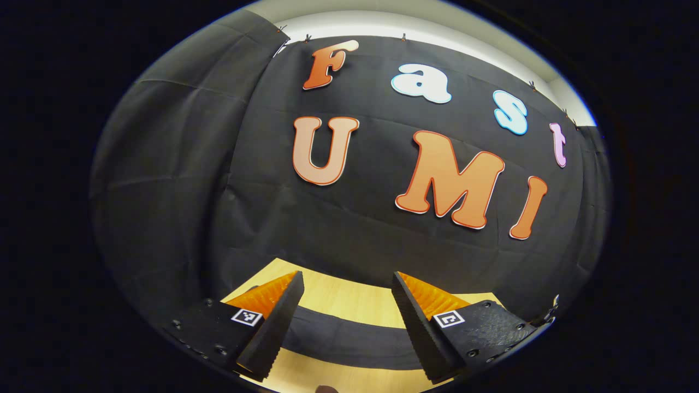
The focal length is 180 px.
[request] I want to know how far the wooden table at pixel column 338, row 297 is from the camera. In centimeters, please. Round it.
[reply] About 58 centimeters.
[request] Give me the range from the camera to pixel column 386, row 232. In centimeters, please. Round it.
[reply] Around 65 centimeters.
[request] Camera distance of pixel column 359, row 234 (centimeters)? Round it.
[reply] That's 69 centimeters.
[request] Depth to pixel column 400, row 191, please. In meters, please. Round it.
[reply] 0.60 meters or so.
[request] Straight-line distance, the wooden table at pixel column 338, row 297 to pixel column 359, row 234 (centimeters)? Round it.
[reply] Somewhere around 30 centimeters.
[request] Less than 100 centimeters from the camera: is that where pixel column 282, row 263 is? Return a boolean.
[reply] true
